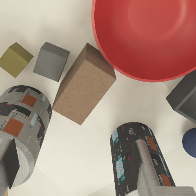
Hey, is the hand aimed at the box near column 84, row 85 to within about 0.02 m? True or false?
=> true
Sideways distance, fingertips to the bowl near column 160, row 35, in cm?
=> right 9.2 cm
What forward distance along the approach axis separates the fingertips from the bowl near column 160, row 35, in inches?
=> 6.1 in
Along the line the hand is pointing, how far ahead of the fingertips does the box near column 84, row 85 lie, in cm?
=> 8.8 cm
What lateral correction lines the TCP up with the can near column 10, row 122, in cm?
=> left 6.8 cm
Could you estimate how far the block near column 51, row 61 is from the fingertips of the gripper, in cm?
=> 13.5 cm
